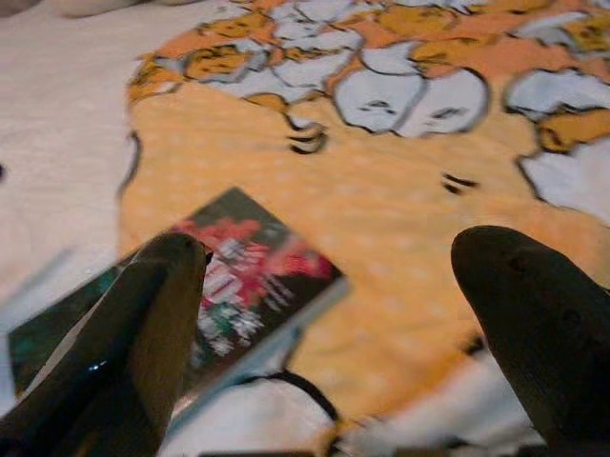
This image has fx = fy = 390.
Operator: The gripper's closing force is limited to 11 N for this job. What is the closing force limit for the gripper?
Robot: 11 N
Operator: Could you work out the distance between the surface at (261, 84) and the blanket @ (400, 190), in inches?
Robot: 12.3 inches
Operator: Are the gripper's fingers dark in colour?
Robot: Yes, the gripper's fingers are black.
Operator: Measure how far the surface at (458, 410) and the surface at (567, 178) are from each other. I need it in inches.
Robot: 9.4 inches
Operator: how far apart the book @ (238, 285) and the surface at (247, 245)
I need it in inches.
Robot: 1.4 inches
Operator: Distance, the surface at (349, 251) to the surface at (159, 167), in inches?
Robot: 8.4 inches
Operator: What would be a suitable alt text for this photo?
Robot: A dark book with a red design lies on a yellow-orange cartoon-print blanket between two black gripper fingers.
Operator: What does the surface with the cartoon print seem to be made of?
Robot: Soft fabric
